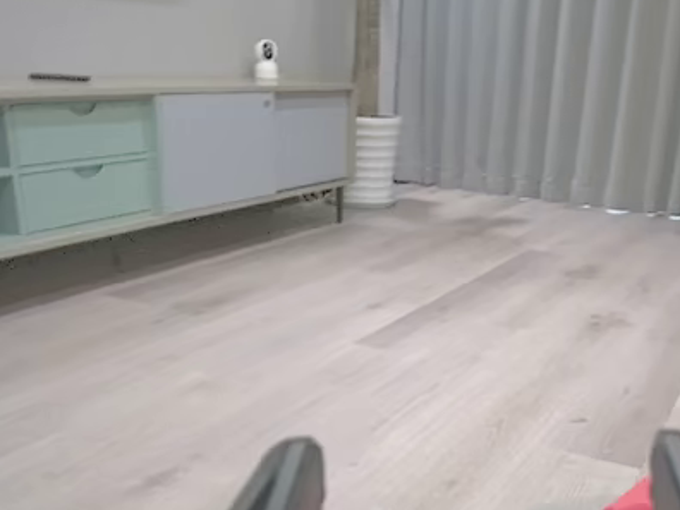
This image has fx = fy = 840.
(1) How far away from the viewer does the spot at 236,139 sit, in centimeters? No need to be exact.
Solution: About 267 cm from the camera.
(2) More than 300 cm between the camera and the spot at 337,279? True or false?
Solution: False.
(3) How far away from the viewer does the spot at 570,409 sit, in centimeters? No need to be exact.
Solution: Maybe 153 cm.
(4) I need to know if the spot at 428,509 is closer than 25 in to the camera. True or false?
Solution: False.
